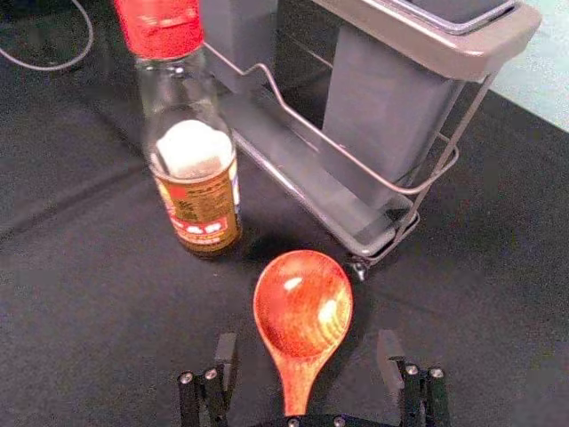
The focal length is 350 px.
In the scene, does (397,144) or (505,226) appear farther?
(505,226)

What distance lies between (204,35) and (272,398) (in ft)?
0.87

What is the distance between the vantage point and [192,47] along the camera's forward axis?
0.444 ft

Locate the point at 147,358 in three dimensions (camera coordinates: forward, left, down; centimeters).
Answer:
(21.0, 8.3, 8.7)

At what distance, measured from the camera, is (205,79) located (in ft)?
0.50

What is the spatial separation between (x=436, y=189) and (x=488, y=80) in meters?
0.16

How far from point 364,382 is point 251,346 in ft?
0.24

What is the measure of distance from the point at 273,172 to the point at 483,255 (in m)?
0.17

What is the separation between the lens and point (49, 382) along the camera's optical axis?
0.656 feet

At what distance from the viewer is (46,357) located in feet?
0.68

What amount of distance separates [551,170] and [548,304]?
142 mm

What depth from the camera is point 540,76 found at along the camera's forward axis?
608 millimetres

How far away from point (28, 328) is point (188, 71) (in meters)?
0.19

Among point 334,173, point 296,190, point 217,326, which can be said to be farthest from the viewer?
point 296,190

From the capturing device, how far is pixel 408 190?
191 millimetres

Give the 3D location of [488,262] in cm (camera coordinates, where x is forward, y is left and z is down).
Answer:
(26.5, -15.6, 3.7)

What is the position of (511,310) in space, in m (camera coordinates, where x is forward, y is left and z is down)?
(0.244, -0.160, 0.067)

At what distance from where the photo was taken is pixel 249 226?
26.7 centimetres

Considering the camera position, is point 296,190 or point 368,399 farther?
point 296,190

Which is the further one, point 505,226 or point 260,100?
point 260,100

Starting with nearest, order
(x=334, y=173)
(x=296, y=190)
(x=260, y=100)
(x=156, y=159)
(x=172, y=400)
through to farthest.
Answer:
1. (x=156, y=159)
2. (x=172, y=400)
3. (x=334, y=173)
4. (x=296, y=190)
5. (x=260, y=100)

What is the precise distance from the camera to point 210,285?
9.38 inches

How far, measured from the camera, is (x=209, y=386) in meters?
0.13
